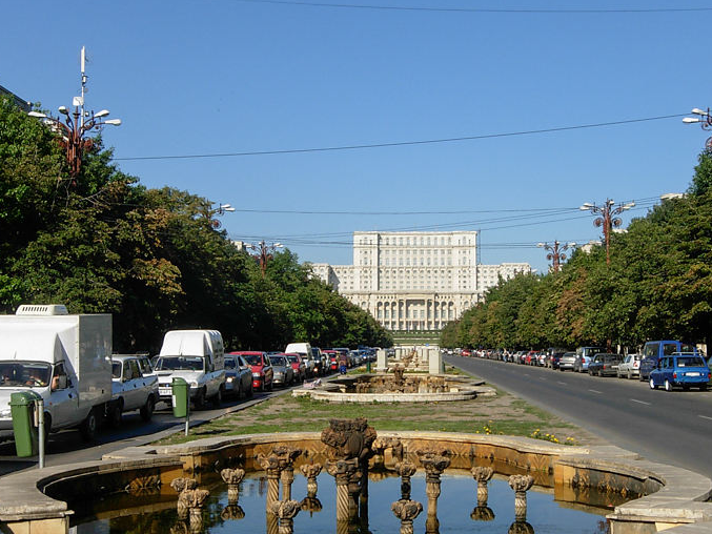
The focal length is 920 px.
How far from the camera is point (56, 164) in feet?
130

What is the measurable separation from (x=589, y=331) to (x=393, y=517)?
5787 cm

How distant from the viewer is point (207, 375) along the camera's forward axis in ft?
94.2

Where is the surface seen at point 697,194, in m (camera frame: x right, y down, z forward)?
(18.72, -3.95, 49.62)

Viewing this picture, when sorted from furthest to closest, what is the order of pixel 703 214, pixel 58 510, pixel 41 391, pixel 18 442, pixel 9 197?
pixel 703 214 > pixel 9 197 > pixel 41 391 > pixel 18 442 > pixel 58 510

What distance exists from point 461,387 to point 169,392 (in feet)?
35.8

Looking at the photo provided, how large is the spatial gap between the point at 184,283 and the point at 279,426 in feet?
110

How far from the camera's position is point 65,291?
3584cm

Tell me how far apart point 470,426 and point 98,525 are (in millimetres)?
9120

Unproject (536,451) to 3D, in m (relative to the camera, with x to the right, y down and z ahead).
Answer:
(2.64, 2.70, 13.33)

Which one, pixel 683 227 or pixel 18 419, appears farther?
pixel 683 227

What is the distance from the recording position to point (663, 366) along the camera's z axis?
40.0 m

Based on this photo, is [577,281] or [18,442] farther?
[577,281]

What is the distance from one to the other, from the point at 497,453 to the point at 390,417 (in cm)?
699

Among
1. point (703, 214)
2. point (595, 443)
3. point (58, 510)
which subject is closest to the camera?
point (58, 510)

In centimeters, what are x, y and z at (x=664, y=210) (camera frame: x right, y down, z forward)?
(2663, -487, 7846)

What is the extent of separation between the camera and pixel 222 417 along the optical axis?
21855 mm

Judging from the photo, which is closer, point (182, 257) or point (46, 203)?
point (46, 203)

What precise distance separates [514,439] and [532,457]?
0.76 m

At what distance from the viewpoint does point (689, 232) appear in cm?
4656

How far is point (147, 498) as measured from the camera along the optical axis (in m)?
12.1

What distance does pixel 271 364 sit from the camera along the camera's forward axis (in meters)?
42.8

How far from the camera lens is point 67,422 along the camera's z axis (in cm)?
1850
